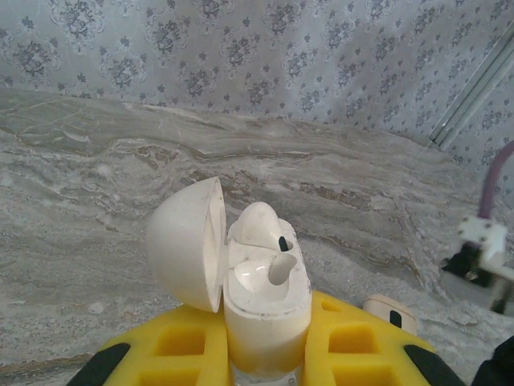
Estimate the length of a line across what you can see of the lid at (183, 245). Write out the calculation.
Real span ~ 1.8 cm
Endpoints: (147, 246), (223, 244)
Span in the image = sqrt((223 - 147)**2 + (246 - 244)**2) = 76 px
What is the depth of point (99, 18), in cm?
41.9
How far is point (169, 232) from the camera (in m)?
0.07
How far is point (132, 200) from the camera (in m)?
0.34
